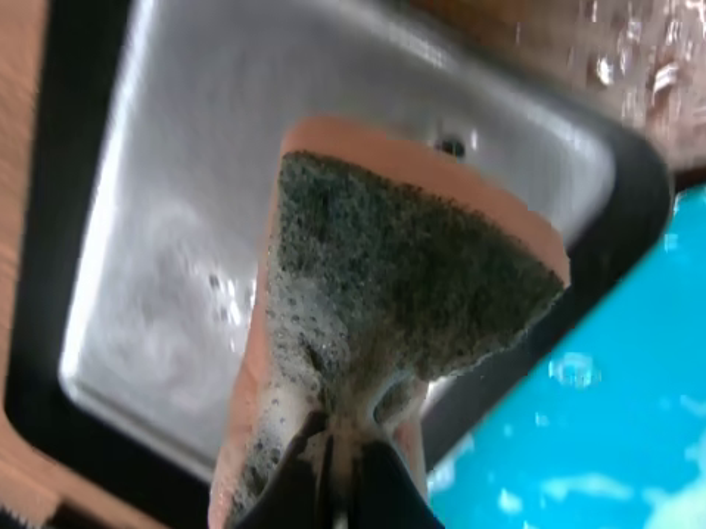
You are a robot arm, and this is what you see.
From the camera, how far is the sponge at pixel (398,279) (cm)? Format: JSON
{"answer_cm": 8.3}
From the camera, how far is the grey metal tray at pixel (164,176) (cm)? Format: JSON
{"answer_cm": 19.5}
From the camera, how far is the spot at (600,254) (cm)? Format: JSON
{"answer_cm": 16.1}
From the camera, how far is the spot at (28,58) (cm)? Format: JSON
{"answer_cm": 19.7}
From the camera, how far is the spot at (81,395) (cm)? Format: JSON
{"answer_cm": 27.1}
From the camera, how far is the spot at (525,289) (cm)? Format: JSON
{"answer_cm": 8.1}
